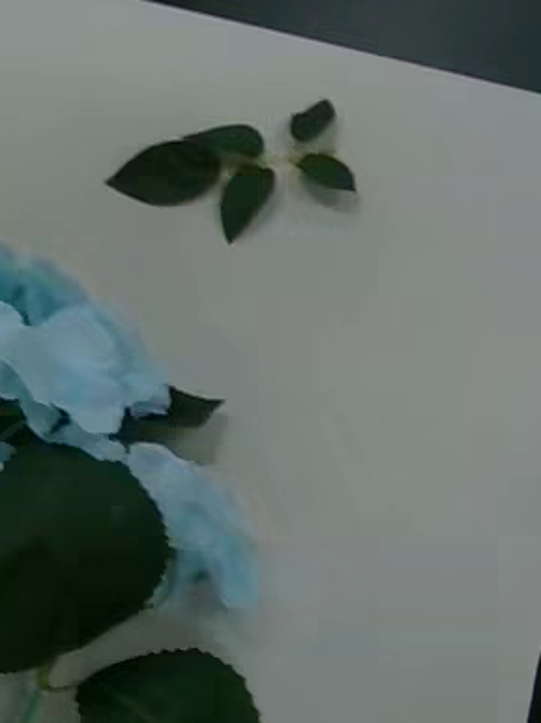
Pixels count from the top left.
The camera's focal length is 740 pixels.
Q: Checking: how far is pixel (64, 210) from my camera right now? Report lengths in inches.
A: 18.4 inches
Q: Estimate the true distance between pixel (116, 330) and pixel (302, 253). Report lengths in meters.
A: 0.146 meters
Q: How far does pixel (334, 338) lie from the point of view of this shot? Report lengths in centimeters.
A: 41.7 centimeters
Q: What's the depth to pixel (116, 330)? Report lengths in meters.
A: 0.341 meters
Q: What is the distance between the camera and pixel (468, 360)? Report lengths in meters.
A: 0.408 meters
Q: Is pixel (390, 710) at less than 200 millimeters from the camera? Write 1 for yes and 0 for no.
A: 0
